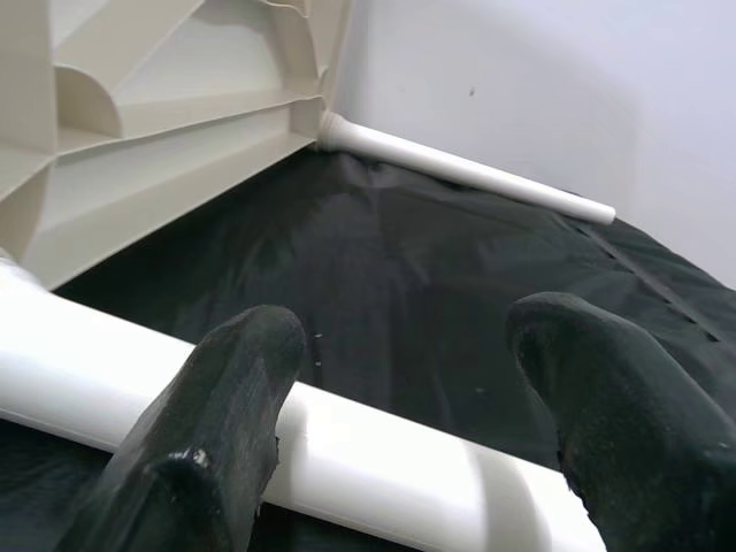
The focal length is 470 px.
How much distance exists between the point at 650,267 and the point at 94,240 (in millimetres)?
466

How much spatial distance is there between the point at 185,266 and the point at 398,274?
123mm

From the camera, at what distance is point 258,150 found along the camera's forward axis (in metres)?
0.450

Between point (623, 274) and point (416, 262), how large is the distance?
214mm

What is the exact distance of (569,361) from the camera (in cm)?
8.0

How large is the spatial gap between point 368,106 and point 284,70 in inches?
9.79

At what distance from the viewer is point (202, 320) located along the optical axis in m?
0.201

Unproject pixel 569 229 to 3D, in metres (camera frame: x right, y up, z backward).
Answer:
(0.227, 0.040, -0.520)

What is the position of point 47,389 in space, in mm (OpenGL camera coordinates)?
(-83, -32, -120)

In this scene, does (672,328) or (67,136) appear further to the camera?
(672,328)

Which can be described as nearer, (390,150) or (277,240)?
(277,240)

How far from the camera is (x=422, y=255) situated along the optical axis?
12.78 inches

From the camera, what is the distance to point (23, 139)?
0.167 metres

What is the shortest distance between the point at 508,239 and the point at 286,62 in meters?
0.279

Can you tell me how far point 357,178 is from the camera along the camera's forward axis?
484mm

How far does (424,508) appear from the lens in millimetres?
118

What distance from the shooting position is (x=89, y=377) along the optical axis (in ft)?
0.399

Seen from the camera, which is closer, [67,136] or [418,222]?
[67,136]

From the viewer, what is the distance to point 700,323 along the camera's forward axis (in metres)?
0.343

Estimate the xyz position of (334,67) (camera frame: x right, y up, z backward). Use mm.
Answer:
(-39, 233, -549)

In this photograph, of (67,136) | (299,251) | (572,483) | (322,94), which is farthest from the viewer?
(322,94)

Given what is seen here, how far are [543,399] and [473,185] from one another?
0.529 metres

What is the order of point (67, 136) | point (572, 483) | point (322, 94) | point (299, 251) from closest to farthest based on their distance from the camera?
1. point (572, 483)
2. point (67, 136)
3. point (299, 251)
4. point (322, 94)
